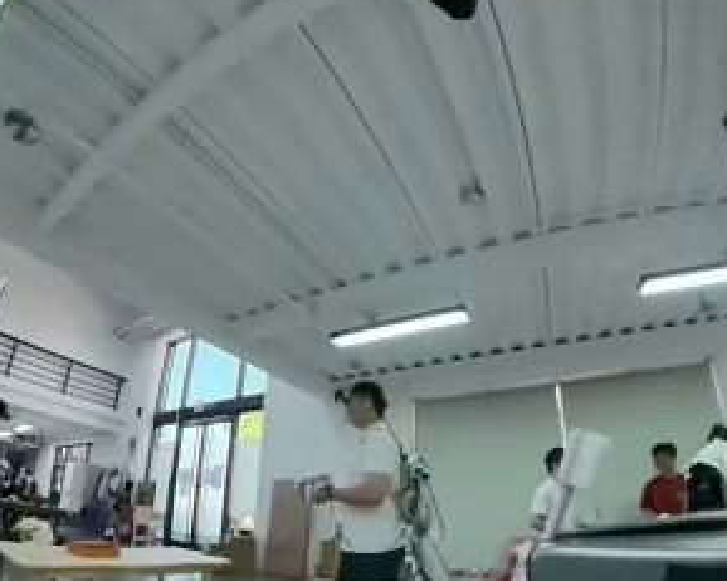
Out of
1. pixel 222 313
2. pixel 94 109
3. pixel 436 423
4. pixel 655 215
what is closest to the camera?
pixel 94 109

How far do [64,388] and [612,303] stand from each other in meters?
6.420

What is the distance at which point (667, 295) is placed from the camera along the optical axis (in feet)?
9.380

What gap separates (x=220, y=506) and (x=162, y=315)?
2955 mm

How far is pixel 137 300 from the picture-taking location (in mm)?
2616

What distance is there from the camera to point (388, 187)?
2168 mm

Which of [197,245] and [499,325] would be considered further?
[499,325]

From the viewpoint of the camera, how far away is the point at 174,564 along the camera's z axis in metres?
1.607

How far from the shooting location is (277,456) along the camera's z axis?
432.4cm

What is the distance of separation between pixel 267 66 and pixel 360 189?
81.3cm

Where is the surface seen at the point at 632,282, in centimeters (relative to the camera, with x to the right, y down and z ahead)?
(215.1, -17.1, 277.7)

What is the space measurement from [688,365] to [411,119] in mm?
3667

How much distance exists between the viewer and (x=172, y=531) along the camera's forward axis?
164.37 inches

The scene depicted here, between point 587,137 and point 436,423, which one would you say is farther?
point 436,423

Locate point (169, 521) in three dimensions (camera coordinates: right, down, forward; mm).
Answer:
(-2775, 3085, 4252)

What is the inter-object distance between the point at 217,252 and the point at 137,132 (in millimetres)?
1120

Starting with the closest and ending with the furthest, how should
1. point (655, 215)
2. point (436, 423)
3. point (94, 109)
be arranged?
point (94, 109) → point (655, 215) → point (436, 423)

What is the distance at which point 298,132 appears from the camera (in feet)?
6.150

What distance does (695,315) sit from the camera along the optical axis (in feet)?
10.058

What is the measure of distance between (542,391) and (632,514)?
5.099 feet

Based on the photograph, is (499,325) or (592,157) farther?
(499,325)

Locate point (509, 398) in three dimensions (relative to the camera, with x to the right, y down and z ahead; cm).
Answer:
(158.1, 110.0, 380.9)

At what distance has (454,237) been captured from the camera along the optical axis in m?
2.481
